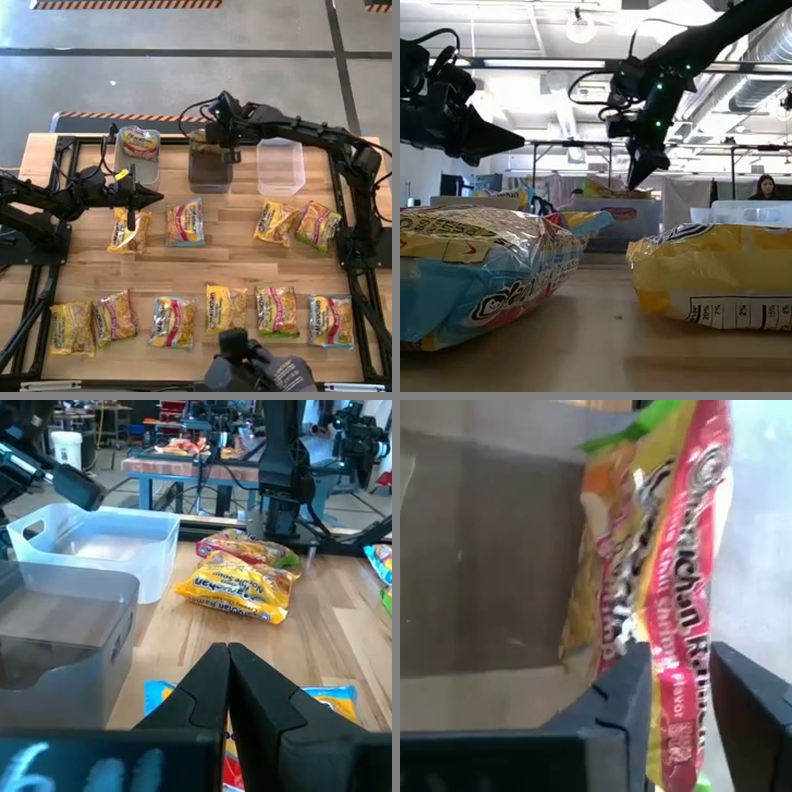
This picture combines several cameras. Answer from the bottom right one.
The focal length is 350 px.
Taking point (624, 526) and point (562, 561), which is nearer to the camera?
point (624, 526)

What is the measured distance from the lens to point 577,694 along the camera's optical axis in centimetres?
22.2

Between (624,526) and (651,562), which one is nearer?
(651,562)

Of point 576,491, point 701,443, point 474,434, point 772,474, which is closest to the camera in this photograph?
point 701,443

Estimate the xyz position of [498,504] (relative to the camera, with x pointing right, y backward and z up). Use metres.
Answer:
(-0.051, -0.201, 0.050)

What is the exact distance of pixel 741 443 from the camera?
131.8 centimetres

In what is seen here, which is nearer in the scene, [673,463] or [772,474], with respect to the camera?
[673,463]

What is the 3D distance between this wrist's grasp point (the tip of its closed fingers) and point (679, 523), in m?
0.044

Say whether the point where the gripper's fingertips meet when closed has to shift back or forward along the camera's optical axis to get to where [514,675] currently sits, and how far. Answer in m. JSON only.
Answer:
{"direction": "forward", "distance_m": 0.102}

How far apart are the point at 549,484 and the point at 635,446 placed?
8.1 cm

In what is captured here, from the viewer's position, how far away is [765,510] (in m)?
1.383

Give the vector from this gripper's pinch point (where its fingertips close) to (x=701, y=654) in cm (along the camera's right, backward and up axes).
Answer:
(0.8, -1.1, -0.1)

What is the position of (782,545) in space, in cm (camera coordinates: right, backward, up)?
(81.4, -143.1, 22.2)

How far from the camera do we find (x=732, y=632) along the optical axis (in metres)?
1.347

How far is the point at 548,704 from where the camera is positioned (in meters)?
0.216

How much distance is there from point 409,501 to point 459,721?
0.375 ft

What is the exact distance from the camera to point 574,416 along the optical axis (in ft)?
0.701

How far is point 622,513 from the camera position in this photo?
14.0cm

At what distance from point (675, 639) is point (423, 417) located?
0.166 m

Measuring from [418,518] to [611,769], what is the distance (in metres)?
0.176

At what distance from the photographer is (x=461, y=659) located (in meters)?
0.198

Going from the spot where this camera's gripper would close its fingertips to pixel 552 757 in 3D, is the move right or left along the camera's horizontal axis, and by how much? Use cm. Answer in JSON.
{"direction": "left", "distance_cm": 3.2}

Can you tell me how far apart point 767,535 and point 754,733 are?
4.996 ft

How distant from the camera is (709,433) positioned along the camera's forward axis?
0.108 meters

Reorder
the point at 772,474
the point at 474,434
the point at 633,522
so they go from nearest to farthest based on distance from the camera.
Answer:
the point at 633,522, the point at 474,434, the point at 772,474

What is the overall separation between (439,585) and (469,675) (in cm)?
5.0

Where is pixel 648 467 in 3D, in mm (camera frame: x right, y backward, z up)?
(20, -129, 47)
